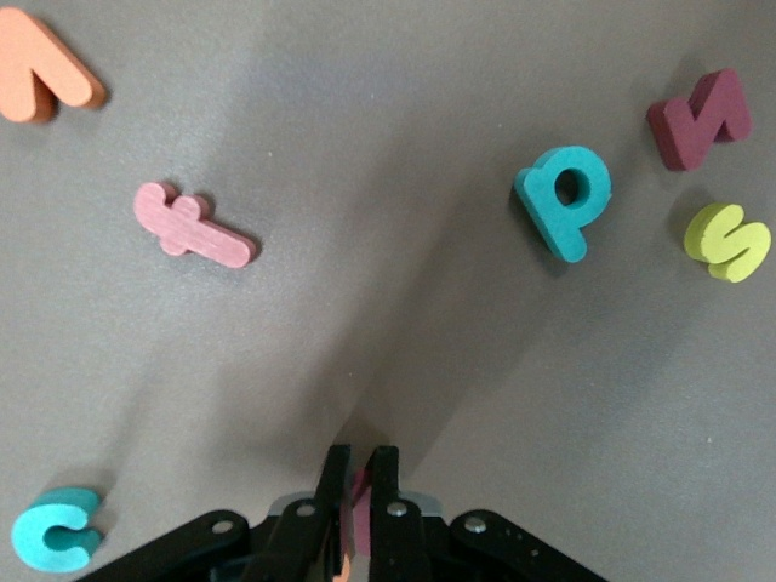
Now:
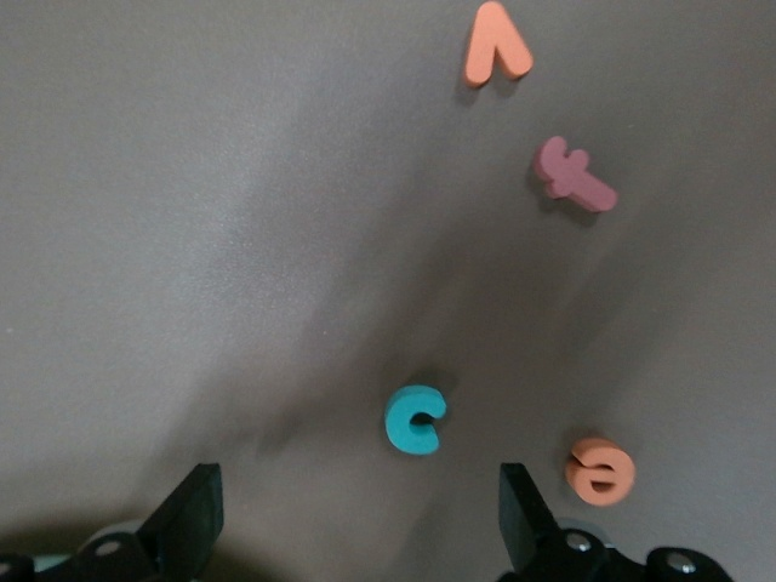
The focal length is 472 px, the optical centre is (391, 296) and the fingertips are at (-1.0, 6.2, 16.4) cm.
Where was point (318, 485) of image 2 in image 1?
out of view
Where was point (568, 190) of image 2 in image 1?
[182, 249]
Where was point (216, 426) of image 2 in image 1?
out of view
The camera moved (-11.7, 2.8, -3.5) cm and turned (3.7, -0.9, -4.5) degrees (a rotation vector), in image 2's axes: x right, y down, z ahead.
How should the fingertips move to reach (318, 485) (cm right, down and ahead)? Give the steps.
Match in image 1: out of view, so can't triangulate
Estimated depth ≈ 18.2 cm
Right of the camera = (x − centre x) × depth ÷ focal length = (318 − 391) × 18.2 ÷ 472 = -2.8 cm
Down from the camera = (y − centre y) × depth ÷ focal length = (485 − 296) × 18.2 ÷ 472 = 7.3 cm
Offset = (right, down, depth) − fingertips = (-2.8, 7.3, 18.2) − (-1.0, 6.2, 16.4) = (-1.8, 1.1, 1.8) cm
Would closing now pinch that exact spot? no
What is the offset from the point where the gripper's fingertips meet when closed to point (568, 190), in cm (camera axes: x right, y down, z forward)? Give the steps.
Match in image 1: (182, 249)
Lens distortion: small
Without the rotation = (182, 249) rotated by (-3.7, 0.9, 4.5) degrees = (195, 264)
Disparity in x = 195 − 568 = -373 px
Pixels from centre = 195 − 391 = -196 px
Depth = (focal length × move right − pixels from centre × move ahead) ÷ disparity = (472 × (-11.7) − (-196) × (-3.5)) ÷ (-373) = (-5522.4 − 686) ÷ (-373) = -6208.4 ÷ (-373) = 16.6 cm
Right of the camera = (x − centre x) × depth ÷ focal length = (568 − 391) × 16.6 ÷ 472 = 6.2 cm
Down from the camera = (y − centre y) × depth ÷ focal length = (190 − 296) × 16.6 ÷ 472 = -3.7 cm
Offset = (right, down, depth) − fingertips = (6.2, -3.7, 16.6) − (-1.0, 6.2, 16.4) = (7.2, -9.9, 0.2) cm
Would closing now pinch that exact spot? no
